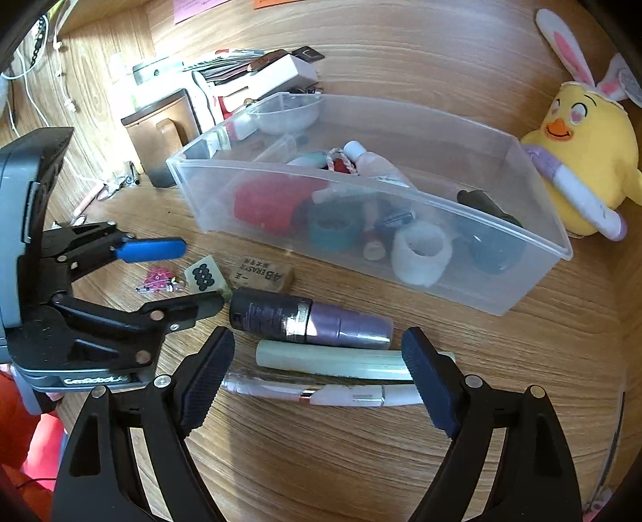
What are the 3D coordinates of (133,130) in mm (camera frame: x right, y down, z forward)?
(-208, -154, 191)

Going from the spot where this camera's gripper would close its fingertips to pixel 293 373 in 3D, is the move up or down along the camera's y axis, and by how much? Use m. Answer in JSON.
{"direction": "down", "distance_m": 0.022}

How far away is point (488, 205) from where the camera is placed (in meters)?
0.130

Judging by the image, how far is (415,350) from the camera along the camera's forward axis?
0.092m

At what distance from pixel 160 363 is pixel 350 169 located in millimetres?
227

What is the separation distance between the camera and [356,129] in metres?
0.226

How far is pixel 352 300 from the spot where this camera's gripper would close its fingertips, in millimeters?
35

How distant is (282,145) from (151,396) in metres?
0.271

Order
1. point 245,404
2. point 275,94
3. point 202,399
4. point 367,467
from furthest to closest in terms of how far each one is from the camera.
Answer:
point 275,94 > point 245,404 > point 367,467 > point 202,399

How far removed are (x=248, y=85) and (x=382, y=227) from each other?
27.9cm

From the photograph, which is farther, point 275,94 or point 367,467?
point 275,94

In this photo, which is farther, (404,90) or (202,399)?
(404,90)

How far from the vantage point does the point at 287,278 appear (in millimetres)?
157

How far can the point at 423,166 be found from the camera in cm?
22.6

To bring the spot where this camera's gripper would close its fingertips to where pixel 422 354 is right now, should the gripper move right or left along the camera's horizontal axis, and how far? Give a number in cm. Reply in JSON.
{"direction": "right", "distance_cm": 4.0}

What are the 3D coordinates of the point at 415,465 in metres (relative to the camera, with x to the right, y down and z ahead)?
(0.050, 0.101, 0.088)

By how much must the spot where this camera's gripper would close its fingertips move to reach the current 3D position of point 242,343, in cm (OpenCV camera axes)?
(-4.5, 1.0, 1.0)

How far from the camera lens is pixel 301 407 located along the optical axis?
11.5cm

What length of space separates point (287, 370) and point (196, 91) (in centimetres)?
31.4

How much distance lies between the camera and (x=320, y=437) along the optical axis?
0.104 meters

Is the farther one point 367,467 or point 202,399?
point 367,467

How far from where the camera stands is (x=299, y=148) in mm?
273

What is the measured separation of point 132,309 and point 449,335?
0.232m

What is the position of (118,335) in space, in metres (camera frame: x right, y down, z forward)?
(-0.089, 0.031, 0.082)

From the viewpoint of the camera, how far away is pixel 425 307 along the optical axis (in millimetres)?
144

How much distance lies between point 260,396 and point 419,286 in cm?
11.4

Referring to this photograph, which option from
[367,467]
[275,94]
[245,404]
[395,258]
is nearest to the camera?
[367,467]
